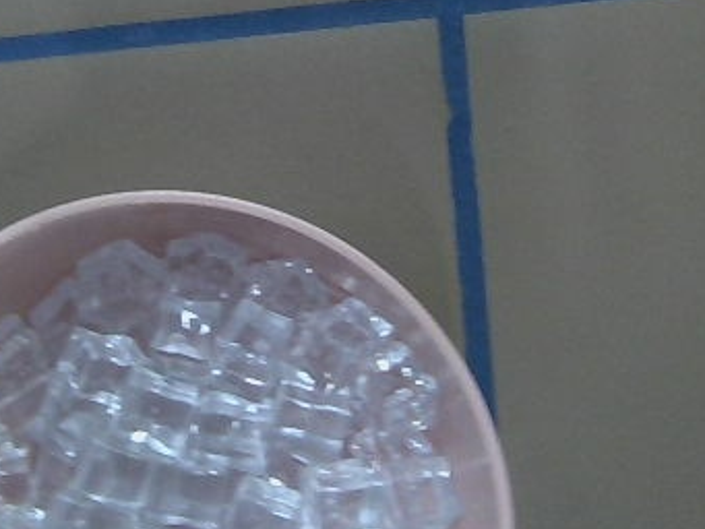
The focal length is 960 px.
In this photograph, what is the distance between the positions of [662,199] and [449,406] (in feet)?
0.422

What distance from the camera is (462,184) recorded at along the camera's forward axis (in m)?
0.370

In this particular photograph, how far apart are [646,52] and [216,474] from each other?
0.221m

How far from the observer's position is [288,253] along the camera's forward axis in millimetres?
317

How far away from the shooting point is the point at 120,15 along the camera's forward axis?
363 mm

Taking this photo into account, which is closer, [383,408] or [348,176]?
[383,408]

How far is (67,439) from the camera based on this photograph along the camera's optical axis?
325 mm

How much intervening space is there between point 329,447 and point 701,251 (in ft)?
0.532

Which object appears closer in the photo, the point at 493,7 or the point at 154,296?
the point at 154,296

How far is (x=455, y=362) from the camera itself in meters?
0.279

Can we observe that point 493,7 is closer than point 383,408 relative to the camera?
No

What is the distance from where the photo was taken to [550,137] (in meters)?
0.370

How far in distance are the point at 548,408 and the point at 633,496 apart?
4.5 centimetres

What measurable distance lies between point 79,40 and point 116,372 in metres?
0.136

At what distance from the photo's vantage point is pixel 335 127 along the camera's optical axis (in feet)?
1.207

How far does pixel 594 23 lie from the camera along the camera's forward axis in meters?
0.367

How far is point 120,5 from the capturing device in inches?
14.29

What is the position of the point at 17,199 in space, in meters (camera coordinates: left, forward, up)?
(0.132, 0.368, 0.025)

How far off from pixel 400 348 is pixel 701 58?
16.4 centimetres

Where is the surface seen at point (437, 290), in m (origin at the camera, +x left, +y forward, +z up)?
(-0.032, 0.373, -0.010)

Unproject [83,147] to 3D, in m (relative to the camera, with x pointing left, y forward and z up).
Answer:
(0.106, 0.367, 0.046)
